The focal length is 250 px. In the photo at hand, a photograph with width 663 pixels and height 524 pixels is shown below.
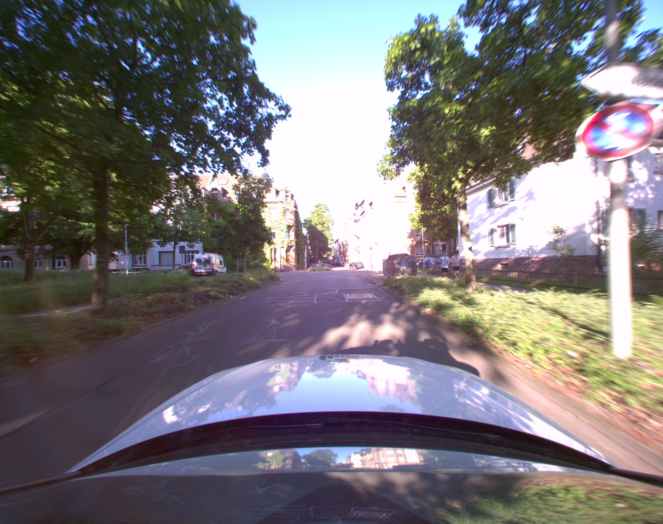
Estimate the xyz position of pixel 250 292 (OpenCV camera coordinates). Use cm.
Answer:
(-450, 167, 1307)

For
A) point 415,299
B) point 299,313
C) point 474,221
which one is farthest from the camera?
point 474,221

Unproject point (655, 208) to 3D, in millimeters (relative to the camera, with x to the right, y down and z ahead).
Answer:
(15844, -2531, 12322)

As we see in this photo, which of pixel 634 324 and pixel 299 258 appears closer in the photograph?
pixel 634 324

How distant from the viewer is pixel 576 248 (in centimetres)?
1231

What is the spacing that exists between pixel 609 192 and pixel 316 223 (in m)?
56.1

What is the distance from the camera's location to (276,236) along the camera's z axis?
40443 mm

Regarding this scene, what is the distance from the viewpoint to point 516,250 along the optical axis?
15907 mm

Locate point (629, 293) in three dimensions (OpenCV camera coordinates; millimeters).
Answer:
(7816, 861, 6616)

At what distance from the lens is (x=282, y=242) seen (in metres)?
40.7

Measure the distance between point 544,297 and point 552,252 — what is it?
11629mm

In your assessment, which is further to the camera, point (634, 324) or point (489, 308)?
point (489, 308)

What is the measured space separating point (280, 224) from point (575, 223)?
3560 cm

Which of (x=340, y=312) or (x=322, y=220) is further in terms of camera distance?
(x=322, y=220)

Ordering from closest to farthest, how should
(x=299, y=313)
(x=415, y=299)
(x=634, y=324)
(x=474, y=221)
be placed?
(x=634, y=324)
(x=299, y=313)
(x=415, y=299)
(x=474, y=221)

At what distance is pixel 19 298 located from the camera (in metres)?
8.01

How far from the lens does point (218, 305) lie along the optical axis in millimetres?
9516

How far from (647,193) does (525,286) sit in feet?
29.6

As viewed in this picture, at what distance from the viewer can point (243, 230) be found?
17.7 meters

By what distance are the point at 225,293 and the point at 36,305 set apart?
5.81 m

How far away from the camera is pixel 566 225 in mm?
12770

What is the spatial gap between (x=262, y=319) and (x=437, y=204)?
8.32 m

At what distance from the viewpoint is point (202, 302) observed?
29.9 feet
